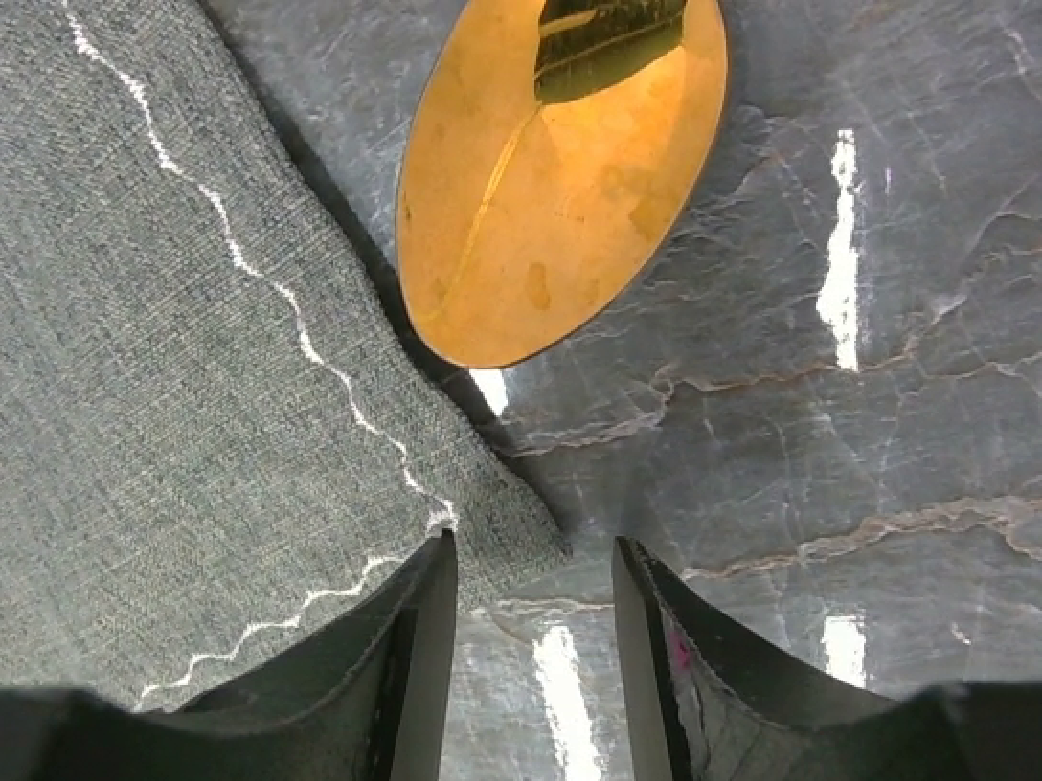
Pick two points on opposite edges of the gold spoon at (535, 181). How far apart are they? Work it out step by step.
True size ≈ 4.3 cm
Edges: (401, 181), (694, 181)
Apparent size = 694 − 401 = 293 px
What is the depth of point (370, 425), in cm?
15.5
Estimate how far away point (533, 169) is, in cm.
9.9
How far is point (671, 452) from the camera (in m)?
0.143
